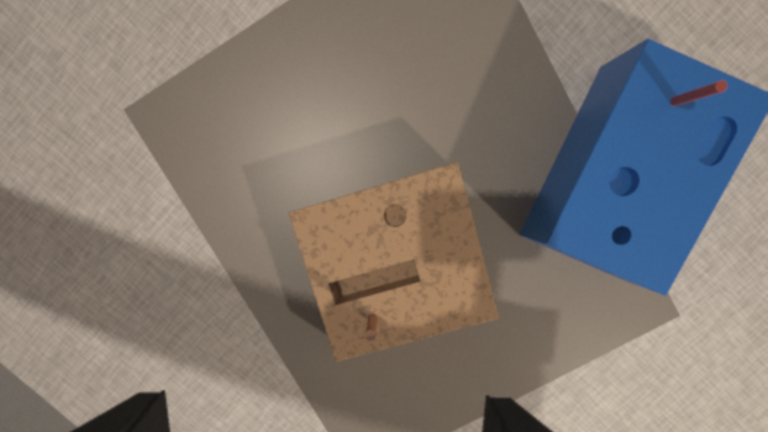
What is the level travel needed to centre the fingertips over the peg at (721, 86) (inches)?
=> about 7.9 inches
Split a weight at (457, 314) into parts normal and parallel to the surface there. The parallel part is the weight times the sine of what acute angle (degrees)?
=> about 0°
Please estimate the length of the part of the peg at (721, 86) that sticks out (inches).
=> about 1.2 inches
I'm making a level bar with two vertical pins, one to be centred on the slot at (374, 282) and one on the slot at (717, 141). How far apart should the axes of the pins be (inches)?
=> about 8.0 inches
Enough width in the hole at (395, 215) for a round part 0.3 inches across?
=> yes
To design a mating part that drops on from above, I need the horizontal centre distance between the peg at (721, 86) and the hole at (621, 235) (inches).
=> about 3.0 inches
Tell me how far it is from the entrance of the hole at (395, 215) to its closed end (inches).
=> about 0.3 inches
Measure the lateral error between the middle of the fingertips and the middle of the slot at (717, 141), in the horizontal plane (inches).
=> about 8.4 inches
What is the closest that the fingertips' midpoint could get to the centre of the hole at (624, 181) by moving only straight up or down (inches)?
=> about 6.3 inches
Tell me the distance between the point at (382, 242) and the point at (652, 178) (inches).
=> about 6.1 inches
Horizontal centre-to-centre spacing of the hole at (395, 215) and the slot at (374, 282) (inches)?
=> about 1.7 inches
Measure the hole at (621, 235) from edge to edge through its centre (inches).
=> about 0.4 inches
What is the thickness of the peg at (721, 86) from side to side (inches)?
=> about 0.2 inches
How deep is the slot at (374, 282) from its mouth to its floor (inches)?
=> about 0.9 inches
